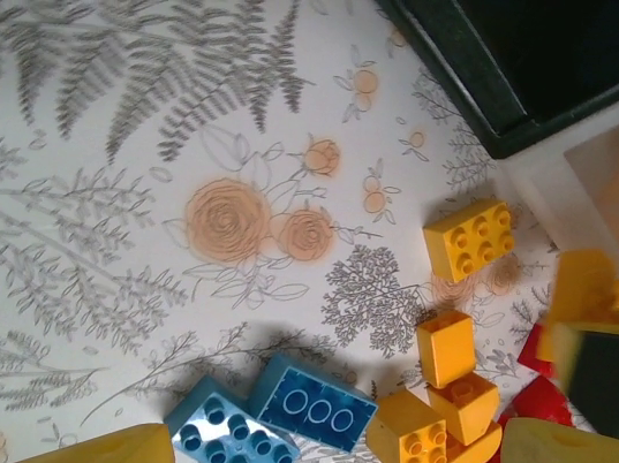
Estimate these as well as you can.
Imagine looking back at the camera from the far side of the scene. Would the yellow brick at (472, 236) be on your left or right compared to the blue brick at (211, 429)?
left
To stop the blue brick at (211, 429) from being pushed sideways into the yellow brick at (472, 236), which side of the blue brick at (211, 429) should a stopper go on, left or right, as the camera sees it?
right
